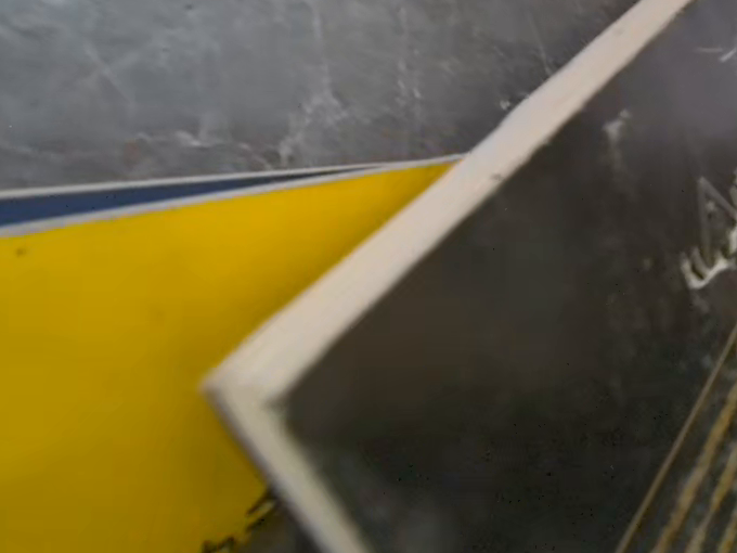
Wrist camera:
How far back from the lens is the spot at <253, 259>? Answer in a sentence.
From the lens, the spot at <253, 259> is about 10.4 centimeters away.
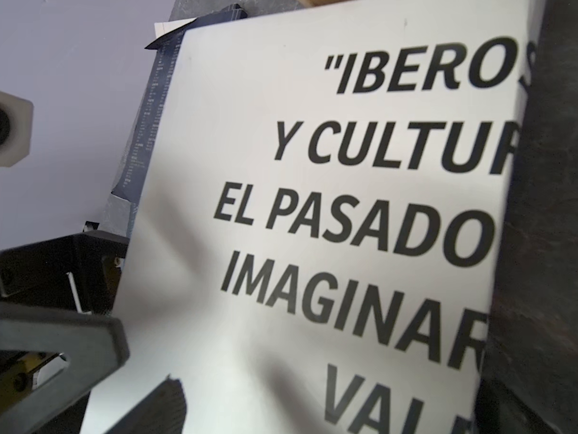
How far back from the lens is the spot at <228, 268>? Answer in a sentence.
From the lens, the spot at <228, 268> is about 12.8 centimeters away.
